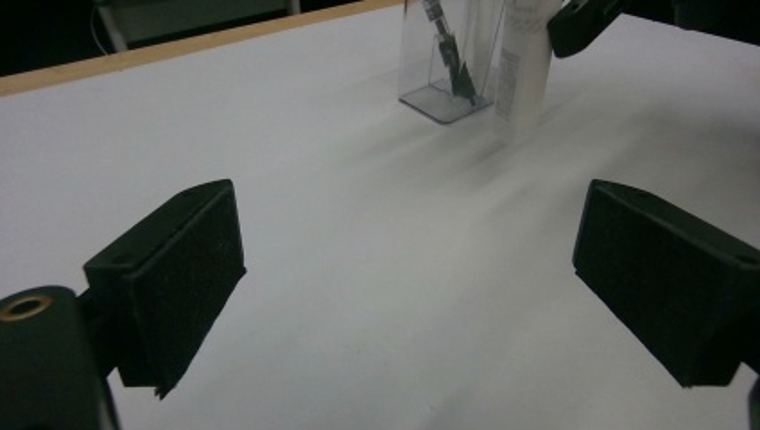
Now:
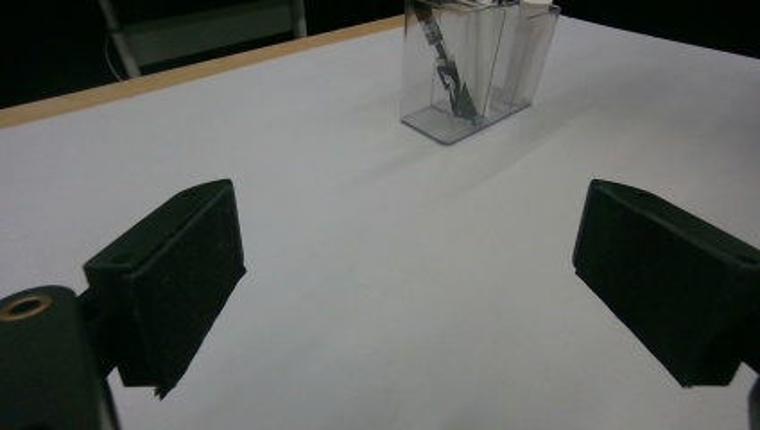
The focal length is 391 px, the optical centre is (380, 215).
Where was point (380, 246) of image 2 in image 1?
[378, 224]
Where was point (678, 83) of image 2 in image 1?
[677, 67]
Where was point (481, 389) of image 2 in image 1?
[477, 365]
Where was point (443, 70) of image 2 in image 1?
[443, 46]
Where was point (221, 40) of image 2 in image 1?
[213, 16]
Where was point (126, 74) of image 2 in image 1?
[113, 49]
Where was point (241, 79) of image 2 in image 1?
[235, 54]
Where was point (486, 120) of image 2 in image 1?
[484, 101]
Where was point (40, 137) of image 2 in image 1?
[26, 109]
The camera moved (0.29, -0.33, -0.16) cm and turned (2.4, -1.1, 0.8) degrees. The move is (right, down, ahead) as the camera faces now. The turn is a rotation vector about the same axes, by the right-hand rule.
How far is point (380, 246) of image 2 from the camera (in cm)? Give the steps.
Same point in image 1: (378, 224)
Lens distortion: small
Corrected for the turn = (378, 224) rotated by (-2.4, 1.1, -0.8) degrees = (386, 240)
Shift in x = 386 - 380 = 6 px, too small to triangulate
Estimated depth ≈ 23.7 cm
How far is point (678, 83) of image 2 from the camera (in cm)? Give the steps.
Same point in image 1: (677, 67)
Lens distortion: small
Corrected for the turn = (677, 67) rotated by (-2.4, 1.1, -0.8) degrees = (682, 79)
Shift in x = 682 - 678 = 4 px, too small to triangulate
Estimated depth ≈ 41.9 cm
